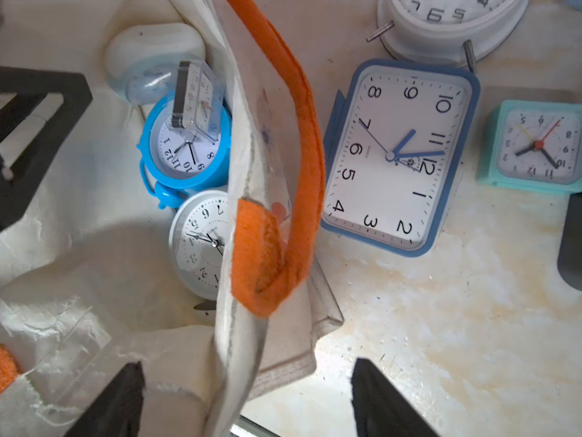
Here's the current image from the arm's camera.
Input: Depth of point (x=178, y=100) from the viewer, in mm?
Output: 270
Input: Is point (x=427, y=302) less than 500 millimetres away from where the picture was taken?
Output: Yes.
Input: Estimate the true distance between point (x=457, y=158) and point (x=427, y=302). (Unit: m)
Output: 0.119
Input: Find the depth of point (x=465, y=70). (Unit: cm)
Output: 27.6
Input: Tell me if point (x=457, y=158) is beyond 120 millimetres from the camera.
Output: Yes.
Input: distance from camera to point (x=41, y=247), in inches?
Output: 10.2
